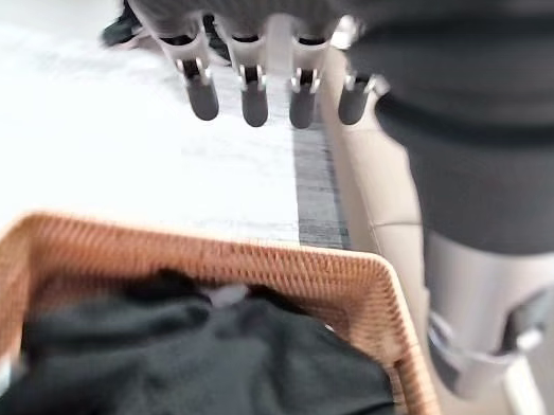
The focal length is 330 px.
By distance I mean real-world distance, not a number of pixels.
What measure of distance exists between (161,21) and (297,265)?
0.310m

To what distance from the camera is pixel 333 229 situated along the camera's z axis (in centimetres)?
74.7

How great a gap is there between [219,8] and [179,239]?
29.8cm

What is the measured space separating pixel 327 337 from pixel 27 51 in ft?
3.891

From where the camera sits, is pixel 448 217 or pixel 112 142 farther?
pixel 112 142

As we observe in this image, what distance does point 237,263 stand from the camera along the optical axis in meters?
0.374

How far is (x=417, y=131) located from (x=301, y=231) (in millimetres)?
671

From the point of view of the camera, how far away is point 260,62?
14.6 centimetres

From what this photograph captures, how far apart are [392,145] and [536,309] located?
525mm

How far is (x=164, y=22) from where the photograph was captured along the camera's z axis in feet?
0.306

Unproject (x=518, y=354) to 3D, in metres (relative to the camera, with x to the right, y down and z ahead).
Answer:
(0.070, 0.043, 0.091)

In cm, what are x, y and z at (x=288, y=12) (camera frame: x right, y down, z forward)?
(0.3, -4.7, 8.1)

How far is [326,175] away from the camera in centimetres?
87.7

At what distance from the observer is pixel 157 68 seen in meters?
1.080

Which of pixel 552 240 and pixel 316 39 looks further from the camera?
pixel 316 39

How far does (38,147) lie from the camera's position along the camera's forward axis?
75.0 cm

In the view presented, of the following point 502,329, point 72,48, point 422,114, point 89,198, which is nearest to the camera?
point 422,114

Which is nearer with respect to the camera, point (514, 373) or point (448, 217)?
point (448, 217)

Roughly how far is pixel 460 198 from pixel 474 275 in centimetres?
2.2

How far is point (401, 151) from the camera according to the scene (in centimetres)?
55.1

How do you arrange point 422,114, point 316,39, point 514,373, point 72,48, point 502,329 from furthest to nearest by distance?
point 72,48 > point 514,373 > point 316,39 > point 502,329 > point 422,114

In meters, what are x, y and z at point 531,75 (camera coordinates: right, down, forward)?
(0.037, -0.019, 0.047)

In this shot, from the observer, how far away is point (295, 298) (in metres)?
0.408
